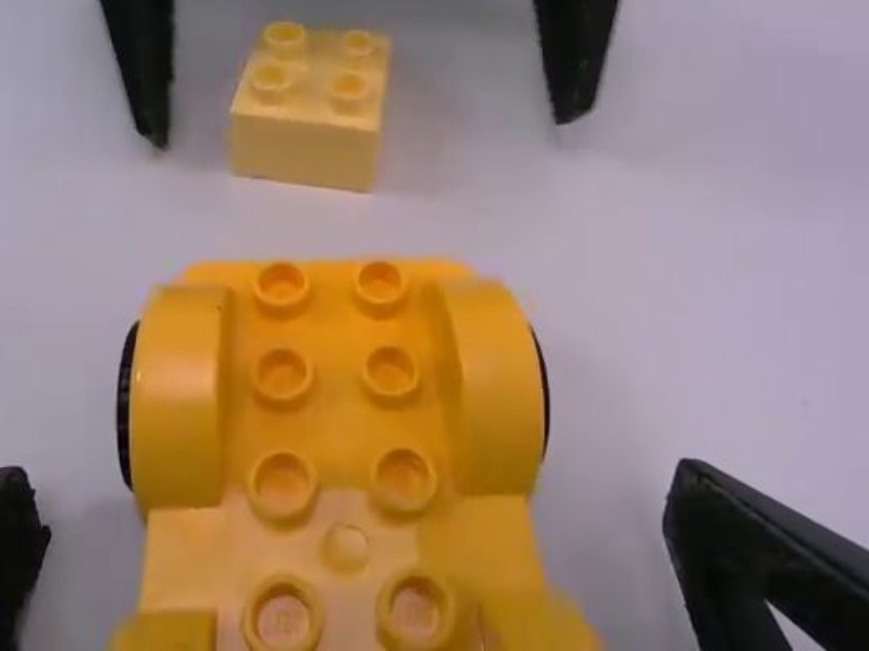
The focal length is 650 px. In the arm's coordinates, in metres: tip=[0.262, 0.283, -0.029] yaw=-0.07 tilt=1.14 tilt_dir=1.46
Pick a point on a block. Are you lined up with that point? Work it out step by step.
Block: at (310, 94)
Going straight down, the gripper lands at: (352, 500)
Error right in the picture ~ -0.009 m
Error up in the picture ~ 0.084 m
Picture right, in the arm's axes = (cos(yaw), sin(yaw)) = (cos(-0.07), sin(-0.07)) = (0.998, -0.070)
Picture up, in the arm's axes = (-sin(yaw), cos(yaw)) = (0.070, 0.998)
Move = error right * picture right + error up * picture up = -0.009 * (0.998, -0.070) + 0.084 * (0.070, 0.998) = (-0.003, 0.084) m
Target = tip + move = (0.262, 0.283) + (-0.003, 0.084) = (0.259, 0.367) m
Length of the move = sqrt((-0.003)**2 + 0.084**2) = 0.084 m
Lined up (within 0.02 m)? 0.084 >= 0.02, so no
